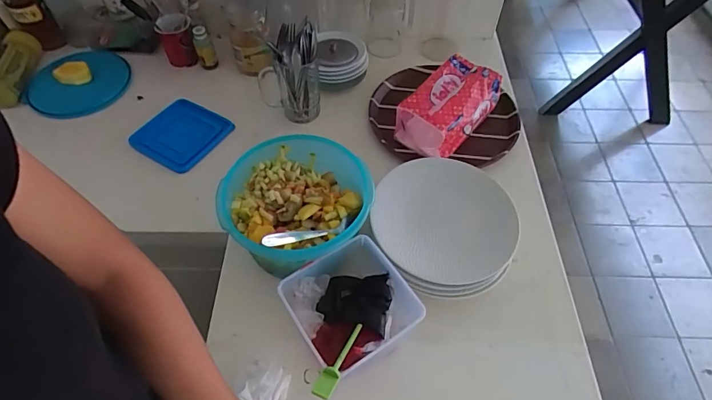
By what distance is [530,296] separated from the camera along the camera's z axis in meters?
0.628

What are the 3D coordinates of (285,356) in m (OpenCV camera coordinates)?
(-0.090, 0.201, 0.554)

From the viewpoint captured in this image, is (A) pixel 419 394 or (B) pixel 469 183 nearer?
(A) pixel 419 394

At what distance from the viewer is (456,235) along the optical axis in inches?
25.56

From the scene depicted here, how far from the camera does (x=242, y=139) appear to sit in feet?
2.639

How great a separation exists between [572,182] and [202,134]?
1570 mm

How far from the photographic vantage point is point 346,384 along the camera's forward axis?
1.814 feet

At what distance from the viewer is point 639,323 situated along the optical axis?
4.653 ft

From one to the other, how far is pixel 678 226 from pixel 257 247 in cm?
176.7

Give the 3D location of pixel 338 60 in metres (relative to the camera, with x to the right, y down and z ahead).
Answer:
(-0.035, -0.269, 0.833)

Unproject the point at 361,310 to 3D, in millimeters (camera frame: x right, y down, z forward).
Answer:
(7, 141, 555)

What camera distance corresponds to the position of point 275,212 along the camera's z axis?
23.62 inches

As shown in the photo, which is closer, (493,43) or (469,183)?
(469,183)

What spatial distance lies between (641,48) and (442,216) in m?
1.618

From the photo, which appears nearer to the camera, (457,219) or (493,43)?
(457,219)

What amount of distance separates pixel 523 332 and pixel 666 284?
4.125ft

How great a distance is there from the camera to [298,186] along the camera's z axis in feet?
2.051

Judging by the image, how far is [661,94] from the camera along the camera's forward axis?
188.6cm

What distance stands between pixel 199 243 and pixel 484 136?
0.534 m

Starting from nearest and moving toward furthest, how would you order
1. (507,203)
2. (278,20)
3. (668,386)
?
(507,203), (278,20), (668,386)

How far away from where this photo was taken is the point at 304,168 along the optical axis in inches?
25.97

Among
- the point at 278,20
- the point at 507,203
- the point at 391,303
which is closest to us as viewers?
the point at 391,303

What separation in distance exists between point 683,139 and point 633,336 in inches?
43.57
